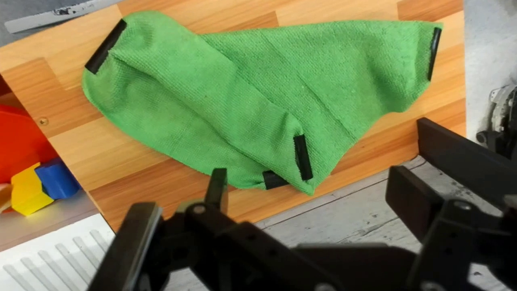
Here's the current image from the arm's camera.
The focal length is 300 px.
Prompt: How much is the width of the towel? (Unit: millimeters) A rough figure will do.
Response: 149 mm.

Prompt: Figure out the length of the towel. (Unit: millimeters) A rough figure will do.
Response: 283 mm.

